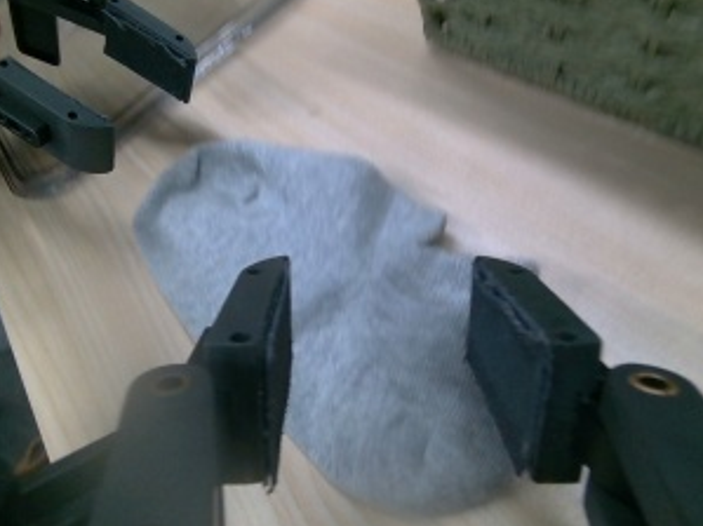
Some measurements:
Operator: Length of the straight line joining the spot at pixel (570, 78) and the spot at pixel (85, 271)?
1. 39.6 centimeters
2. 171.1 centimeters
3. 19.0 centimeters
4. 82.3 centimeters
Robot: 3
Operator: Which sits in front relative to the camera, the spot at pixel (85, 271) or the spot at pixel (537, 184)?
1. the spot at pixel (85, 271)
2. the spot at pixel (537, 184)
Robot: 2
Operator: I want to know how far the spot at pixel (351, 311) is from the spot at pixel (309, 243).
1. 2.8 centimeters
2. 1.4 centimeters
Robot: 1
